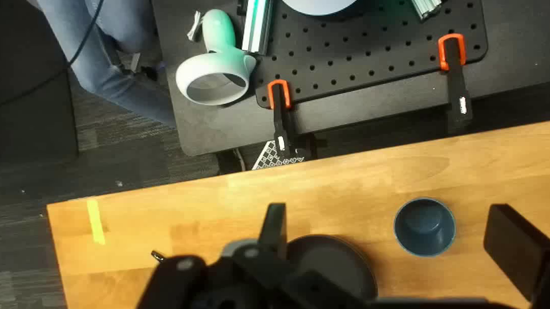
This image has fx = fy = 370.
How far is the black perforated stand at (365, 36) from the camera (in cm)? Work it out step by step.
Physical size ~ 28.0 cm
Edge pixels: (267, 54), (483, 16)
Size in pixels = sqrt((483 - 267)**2 + (54 - 16)**2) = 219 px
Depth = focal length * physical size / size in pixels = 370 * 28.0 / 219 = 47.3 cm
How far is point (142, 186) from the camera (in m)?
1.578
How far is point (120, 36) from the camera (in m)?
0.925
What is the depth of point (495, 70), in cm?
46.4
